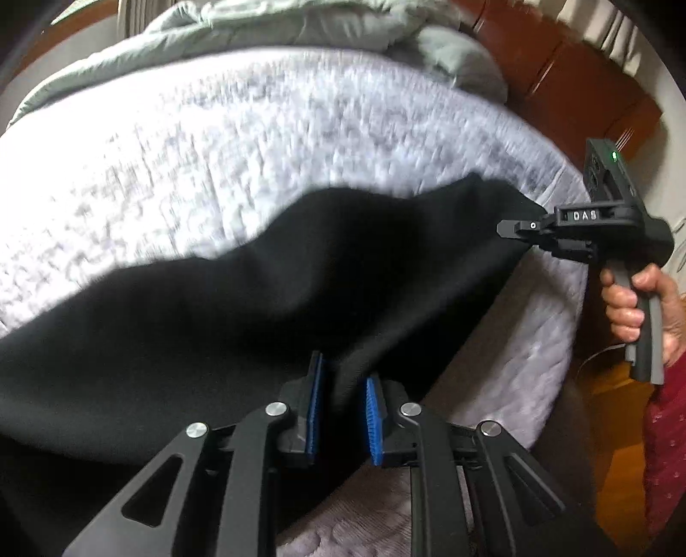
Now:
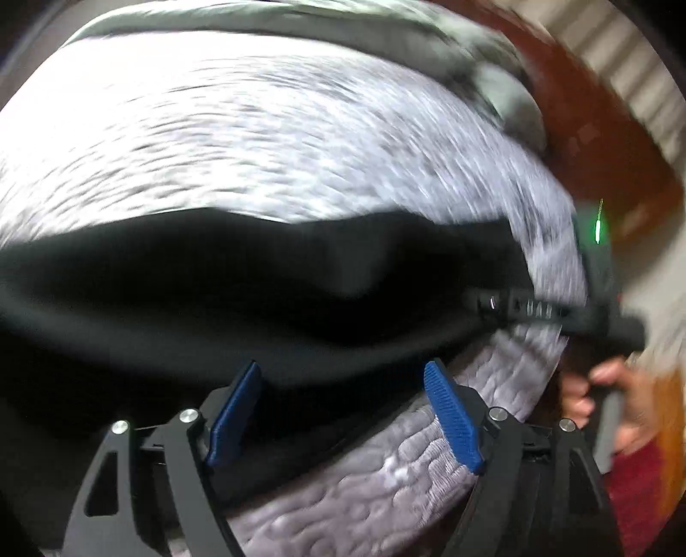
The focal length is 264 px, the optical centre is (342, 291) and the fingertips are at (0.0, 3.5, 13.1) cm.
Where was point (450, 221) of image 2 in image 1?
[410, 194]
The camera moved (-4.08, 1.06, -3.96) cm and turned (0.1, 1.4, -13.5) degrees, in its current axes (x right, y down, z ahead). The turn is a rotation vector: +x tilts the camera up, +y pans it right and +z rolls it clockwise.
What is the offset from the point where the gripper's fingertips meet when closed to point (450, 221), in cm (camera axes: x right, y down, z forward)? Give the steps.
In image 1: (410, 194)
Lens distortion: too large to triangulate
Depth by eye ≈ 29.9 cm
Right of the camera ≈ 13.4 cm
Down from the camera ≈ -8.6 cm
Offset = (right, down, depth) - fingertips = (13.4, -8.6, 29.9) - (0.0, 3.5, 13.1) = (13.4, -12.1, 16.8) cm
Would closing now pinch that exact spot? no
